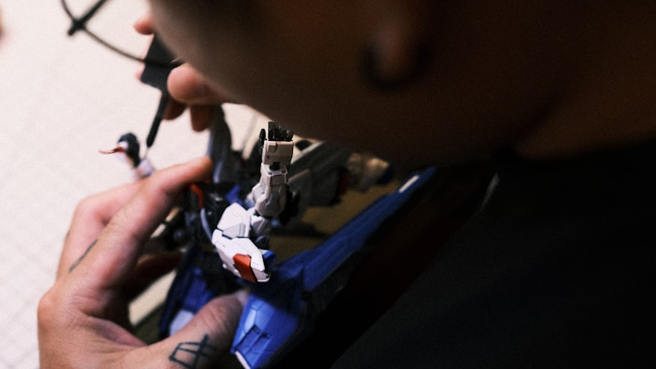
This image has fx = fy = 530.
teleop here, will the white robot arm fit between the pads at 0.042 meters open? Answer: Yes
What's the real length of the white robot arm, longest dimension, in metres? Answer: 0.063 meters end to end.
